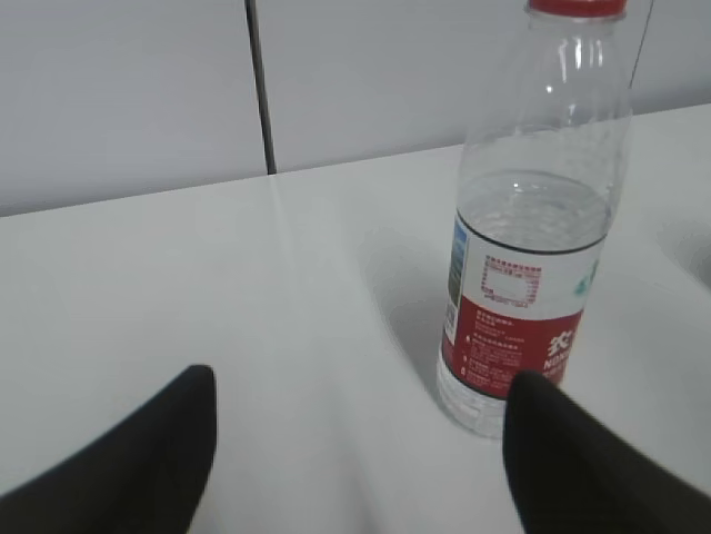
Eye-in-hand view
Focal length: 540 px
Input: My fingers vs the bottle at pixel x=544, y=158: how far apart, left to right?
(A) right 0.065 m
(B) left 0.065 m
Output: (A) right 0.065 m
